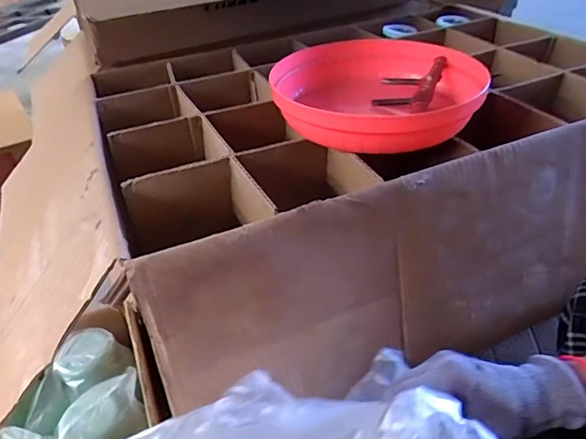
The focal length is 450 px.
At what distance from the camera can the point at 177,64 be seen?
785 mm

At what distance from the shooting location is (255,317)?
0.381 meters

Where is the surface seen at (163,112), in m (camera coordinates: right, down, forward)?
(-0.187, -0.155, 0.655)

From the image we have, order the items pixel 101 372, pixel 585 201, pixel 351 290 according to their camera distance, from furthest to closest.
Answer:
1. pixel 101 372
2. pixel 585 201
3. pixel 351 290

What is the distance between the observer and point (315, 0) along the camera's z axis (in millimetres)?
851

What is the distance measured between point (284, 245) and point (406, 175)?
126 mm

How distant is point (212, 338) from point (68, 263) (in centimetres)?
15.1

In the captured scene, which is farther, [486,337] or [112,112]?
[112,112]

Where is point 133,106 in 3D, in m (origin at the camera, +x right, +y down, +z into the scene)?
(-0.221, -0.157, 0.628)

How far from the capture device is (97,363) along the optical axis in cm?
70.6

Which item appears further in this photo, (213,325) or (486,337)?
(486,337)

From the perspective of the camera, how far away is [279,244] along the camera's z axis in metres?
0.369

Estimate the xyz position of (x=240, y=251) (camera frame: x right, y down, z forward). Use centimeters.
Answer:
(-4.1, 2.5, 35.8)

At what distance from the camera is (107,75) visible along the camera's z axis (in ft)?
2.274

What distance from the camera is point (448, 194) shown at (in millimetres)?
418

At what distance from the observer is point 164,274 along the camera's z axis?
0.339m

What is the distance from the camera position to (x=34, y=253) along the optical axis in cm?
48.4

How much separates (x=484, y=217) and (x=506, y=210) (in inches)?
1.10

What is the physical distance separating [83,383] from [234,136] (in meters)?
0.442

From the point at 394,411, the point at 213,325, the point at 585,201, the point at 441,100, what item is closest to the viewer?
the point at 394,411

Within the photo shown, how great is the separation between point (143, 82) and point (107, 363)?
44.8 centimetres

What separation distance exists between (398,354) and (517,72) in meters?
0.476

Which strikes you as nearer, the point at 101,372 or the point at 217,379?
the point at 217,379
